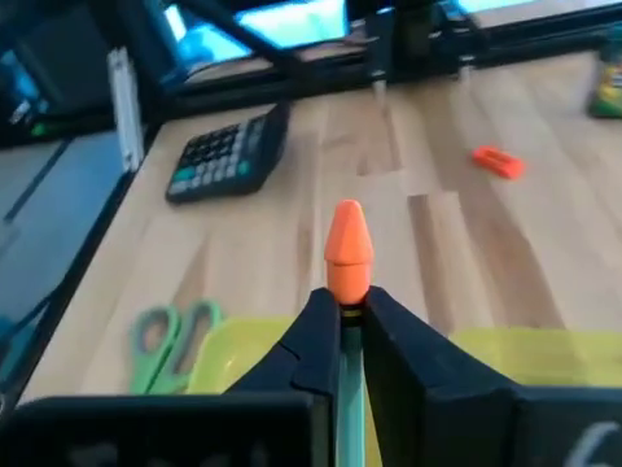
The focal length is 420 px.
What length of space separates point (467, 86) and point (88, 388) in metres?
0.506

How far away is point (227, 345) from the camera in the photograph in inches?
12.45

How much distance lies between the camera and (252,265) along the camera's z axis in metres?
0.373

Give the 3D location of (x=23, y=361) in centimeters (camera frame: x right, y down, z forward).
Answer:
(-23.8, 10.6, 34.4)

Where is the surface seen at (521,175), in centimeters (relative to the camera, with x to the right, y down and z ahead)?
(19.4, -5.3, 38.5)

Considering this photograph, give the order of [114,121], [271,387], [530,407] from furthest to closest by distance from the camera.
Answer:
[114,121], [271,387], [530,407]

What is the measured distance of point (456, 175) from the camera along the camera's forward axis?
0.403 metres

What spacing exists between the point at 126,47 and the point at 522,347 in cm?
55.2

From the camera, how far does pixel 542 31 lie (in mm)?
538

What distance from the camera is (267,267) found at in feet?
1.210

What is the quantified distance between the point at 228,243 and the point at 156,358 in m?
0.125

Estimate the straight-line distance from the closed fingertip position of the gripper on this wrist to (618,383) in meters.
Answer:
0.231

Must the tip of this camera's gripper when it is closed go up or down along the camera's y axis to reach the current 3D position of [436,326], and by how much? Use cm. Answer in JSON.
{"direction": "down", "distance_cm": 4.7}

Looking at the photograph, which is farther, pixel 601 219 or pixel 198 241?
pixel 198 241

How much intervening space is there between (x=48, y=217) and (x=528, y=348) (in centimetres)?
51.6

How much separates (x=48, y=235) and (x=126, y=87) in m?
0.210

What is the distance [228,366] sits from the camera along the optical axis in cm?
30.5

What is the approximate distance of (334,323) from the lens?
8.3 centimetres

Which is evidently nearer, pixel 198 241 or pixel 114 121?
pixel 198 241

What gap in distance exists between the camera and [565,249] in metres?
0.320

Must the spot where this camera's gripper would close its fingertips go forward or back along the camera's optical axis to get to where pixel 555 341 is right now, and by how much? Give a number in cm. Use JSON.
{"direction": "forward", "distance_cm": 16.3}

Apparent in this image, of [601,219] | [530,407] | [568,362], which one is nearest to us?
[530,407]

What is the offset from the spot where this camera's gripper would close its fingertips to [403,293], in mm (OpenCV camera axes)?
(60, 27, 212)

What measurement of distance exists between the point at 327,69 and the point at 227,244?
0.306 m

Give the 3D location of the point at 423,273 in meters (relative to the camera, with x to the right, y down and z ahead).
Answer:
(0.088, 0.031, 0.332)

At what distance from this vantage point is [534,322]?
0.933 ft

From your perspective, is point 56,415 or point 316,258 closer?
point 56,415
